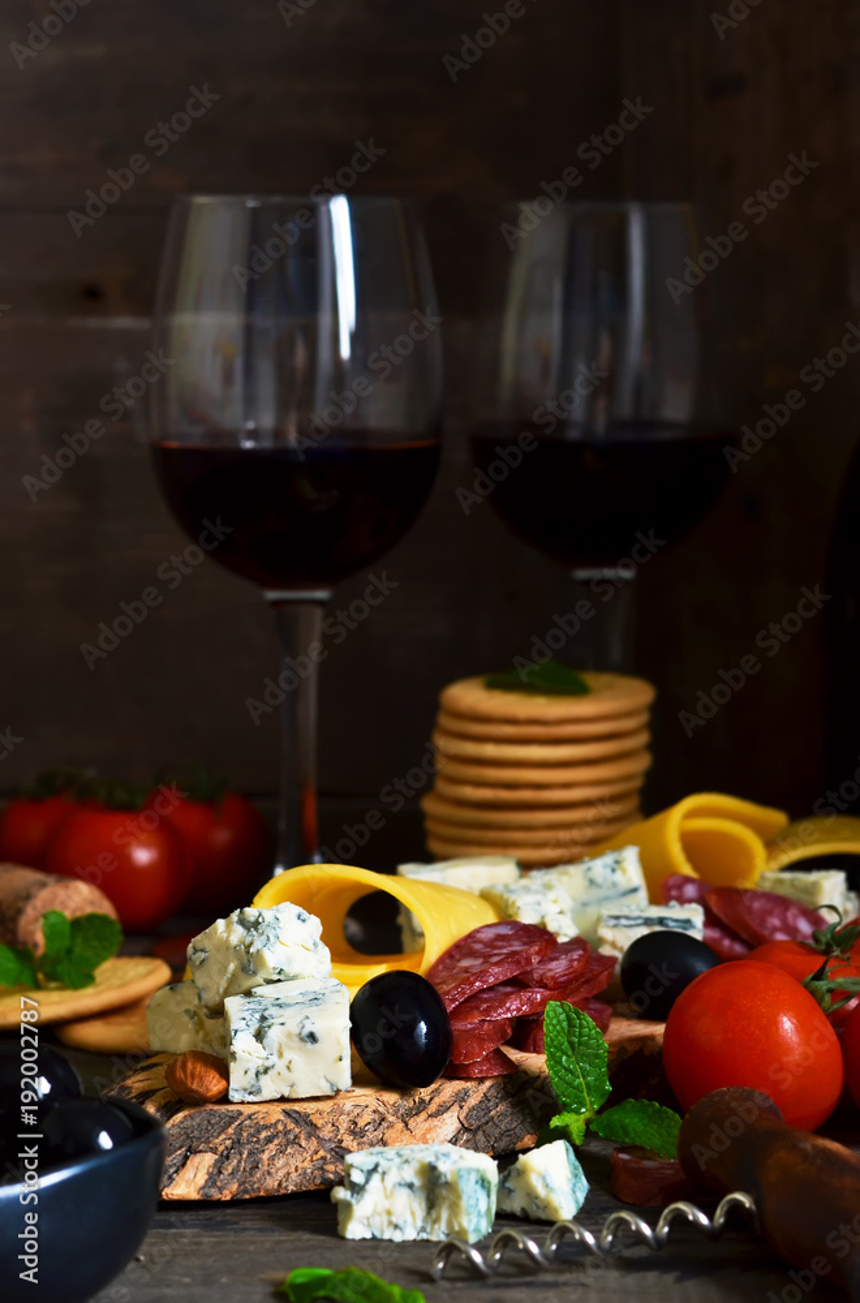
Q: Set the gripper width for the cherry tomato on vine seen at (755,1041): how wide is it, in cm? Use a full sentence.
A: Measured across, the cherry tomato on vine seen at (755,1041) comes to 3.8 centimetres.
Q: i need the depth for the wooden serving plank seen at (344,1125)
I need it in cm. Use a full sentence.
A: The wooden serving plank seen at (344,1125) has a depth from the camera of 56.6 centimetres.
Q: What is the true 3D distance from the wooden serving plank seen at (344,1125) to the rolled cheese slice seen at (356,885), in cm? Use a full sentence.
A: The distance separating the wooden serving plank seen at (344,1125) and the rolled cheese slice seen at (356,885) is roughly 9.3 centimetres.
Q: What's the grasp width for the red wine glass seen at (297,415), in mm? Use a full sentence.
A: The width across the red wine glass seen at (297,415) works out to 82 millimetres.
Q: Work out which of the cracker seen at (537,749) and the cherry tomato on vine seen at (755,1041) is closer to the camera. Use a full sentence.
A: Comparing the cracker seen at (537,749) and the cherry tomato on vine seen at (755,1041), the smaller distance from the camera belongs to the cherry tomato on vine.
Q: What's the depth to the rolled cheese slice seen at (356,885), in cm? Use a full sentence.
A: From the viewpoint of this photo, the rolled cheese slice seen at (356,885) is 64.7 centimetres away.
